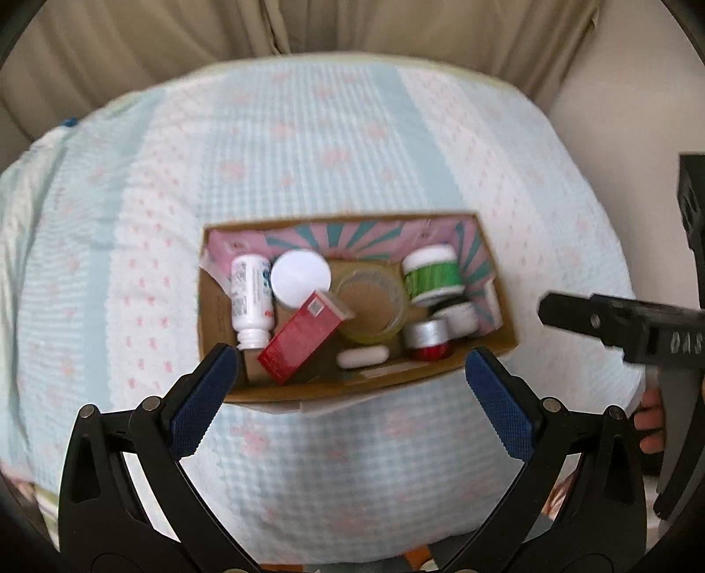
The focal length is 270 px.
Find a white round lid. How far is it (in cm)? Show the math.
Position in the image: (301, 277)
Edge pixels: (273, 291), (326, 261)
Span in the image = √((326 − 273)² + (291 − 261)²) = 61 px
Actual span ≈ 6.5 cm
Depth = focal length × actual span ÷ span in the image = 270 × 6.5 ÷ 61 = 28.8 cm
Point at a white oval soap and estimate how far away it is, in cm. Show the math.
Position in the image: (361, 356)
Edge pixels: (336, 361), (389, 353)
Span in the image = √((389 − 336)² + (361 − 353)²) = 54 px
Actual span ≈ 5.7 cm
Depth = focal length × actual span ÷ span in the image = 270 × 5.7 ÷ 54 = 28.5 cm
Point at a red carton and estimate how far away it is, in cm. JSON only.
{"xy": [304, 337], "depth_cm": 24.2}
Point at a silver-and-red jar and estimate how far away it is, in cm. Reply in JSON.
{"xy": [428, 339], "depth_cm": 26.0}
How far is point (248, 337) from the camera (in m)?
0.256
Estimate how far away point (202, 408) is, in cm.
7.4
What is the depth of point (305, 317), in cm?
24.3
